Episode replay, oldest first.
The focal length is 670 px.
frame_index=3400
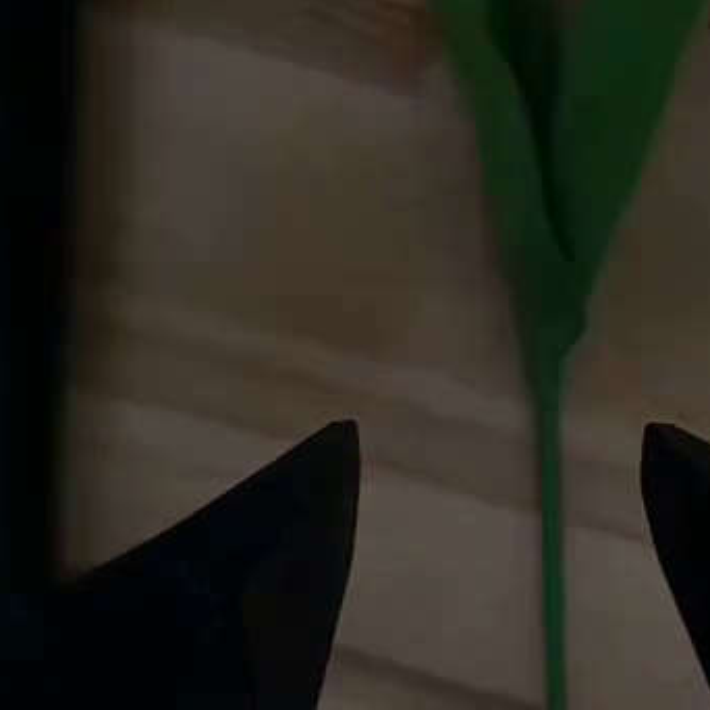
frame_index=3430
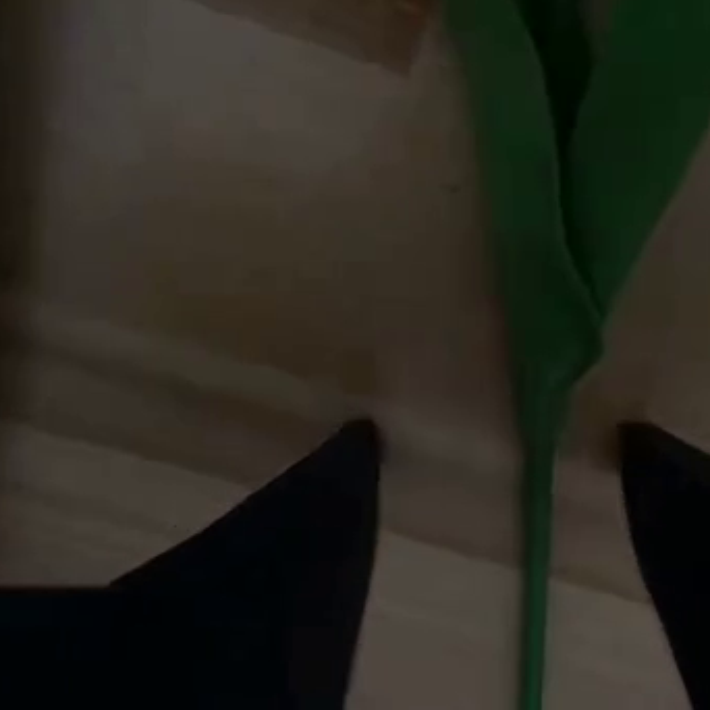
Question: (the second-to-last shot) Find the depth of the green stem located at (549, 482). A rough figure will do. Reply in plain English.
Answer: Looks like 0.14 meters.

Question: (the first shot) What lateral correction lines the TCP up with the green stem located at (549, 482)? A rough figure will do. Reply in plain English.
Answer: Estimate: 0.01 meters right.

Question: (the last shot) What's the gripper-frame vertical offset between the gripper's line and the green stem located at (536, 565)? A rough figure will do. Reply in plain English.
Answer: Jog 0.02 meters down.

